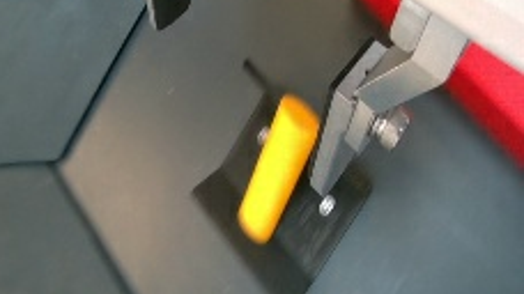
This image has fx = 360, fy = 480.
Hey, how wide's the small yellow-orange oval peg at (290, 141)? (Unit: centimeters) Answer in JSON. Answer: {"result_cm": 3.2}
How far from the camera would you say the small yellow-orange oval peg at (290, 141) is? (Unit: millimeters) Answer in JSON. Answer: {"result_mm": 265}
